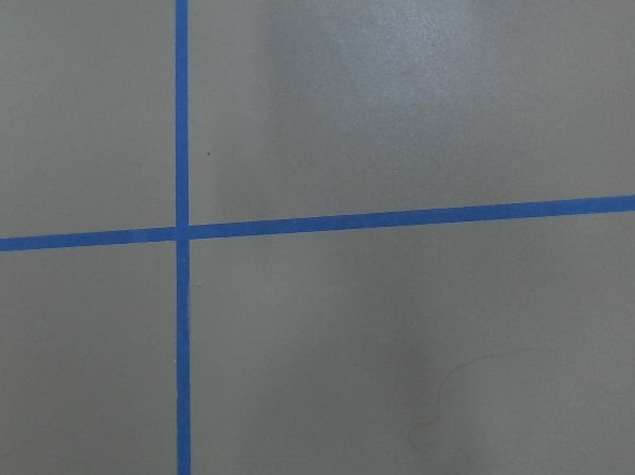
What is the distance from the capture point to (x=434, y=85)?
13.43 inches

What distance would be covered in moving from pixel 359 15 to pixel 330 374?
25.5 centimetres

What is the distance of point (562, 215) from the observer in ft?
1.055

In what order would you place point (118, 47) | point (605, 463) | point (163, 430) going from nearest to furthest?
point (605, 463), point (163, 430), point (118, 47)

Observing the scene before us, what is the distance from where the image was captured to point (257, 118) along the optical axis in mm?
359

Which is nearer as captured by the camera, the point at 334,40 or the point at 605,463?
the point at 605,463

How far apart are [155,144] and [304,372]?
19.9 centimetres

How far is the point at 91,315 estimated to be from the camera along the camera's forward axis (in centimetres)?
36.7

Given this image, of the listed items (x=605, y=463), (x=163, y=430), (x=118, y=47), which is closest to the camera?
(x=605, y=463)

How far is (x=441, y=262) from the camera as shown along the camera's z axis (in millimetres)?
331

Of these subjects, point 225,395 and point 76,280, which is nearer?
point 225,395

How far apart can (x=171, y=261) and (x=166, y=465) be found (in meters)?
0.143

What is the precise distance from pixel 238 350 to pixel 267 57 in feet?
0.699

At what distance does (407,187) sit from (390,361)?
0.118 m

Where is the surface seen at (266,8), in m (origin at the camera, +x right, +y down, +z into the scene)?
(-0.038, -0.171, 0.365)

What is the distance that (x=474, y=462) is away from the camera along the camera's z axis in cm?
31.8

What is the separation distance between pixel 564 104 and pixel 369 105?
0.426 feet

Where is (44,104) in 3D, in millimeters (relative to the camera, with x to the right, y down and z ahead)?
(-214, -105, 388)

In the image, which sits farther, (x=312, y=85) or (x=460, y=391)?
(x=312, y=85)

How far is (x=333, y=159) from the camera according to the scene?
34.8cm

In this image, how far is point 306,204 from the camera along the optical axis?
0.349 metres

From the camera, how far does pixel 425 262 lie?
333 millimetres

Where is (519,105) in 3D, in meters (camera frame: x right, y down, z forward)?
(0.137, -0.089, 0.331)
